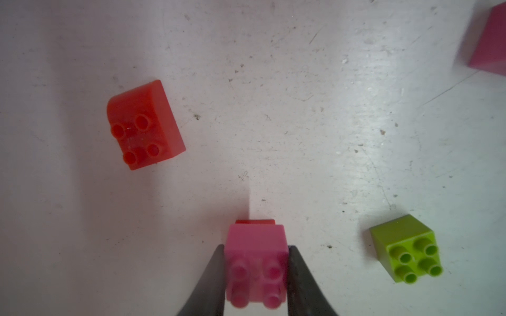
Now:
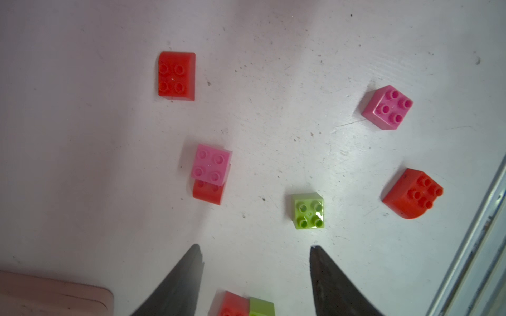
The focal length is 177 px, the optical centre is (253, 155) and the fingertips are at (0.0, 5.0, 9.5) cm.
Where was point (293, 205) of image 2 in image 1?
[382, 248]
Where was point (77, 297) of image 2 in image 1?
out of view
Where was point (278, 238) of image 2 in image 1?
[364, 286]
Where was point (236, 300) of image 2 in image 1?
out of view
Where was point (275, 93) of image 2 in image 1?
[304, 90]
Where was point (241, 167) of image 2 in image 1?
[284, 215]
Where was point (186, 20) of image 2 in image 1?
[124, 31]
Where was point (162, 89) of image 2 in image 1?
[131, 163]
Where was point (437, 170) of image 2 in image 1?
out of view
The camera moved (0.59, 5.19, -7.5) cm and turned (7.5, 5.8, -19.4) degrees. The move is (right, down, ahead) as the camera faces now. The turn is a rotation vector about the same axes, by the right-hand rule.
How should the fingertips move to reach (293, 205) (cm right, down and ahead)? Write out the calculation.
Same point in image 1: (382, 248)
Lens distortion: small
With the camera's turn undone = (382, 248) rotated by (-7.5, -5.8, 19.4) degrees = (325, 310)
Disparity in y = 310 − 205 = 105 px
Pixels from centre = 310 − 155 = 155 px
Depth = (focal length × move down − pixels from centre × move ahead) / disparity = (177 × 5.19 − 155 × (-7.5)) / 105 = (918.63 − (-1162.5)) / 105 = 2081.13 / 105 = 19.8 cm
Right of the camera ≈ 4.5 cm
Down from the camera ≈ 5.2 cm
From the fingertips = (right, down, depth) − fingertips = (4.5, 5.2, 19.8) − (0.0, 5.0, 9.5) = (4.5, 0.2, 10.3) cm
Would closing now pinch that exact spot? no
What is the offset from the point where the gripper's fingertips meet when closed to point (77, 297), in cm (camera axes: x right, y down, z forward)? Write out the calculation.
Same point in image 1: out of view, so can't triangulate
Estimated depth ≈ 20.2 cm
Right of the camera ≈ -20.1 cm
Down from the camera ≈ 15.2 cm
From the fingertips = (right, down, depth) − fingertips = (-20.1, 15.2, 20.2) − (0.0, 5.0, 9.5) = (-20.1, 10.2, 10.7) cm
Would closing now pinch that exact spot? no
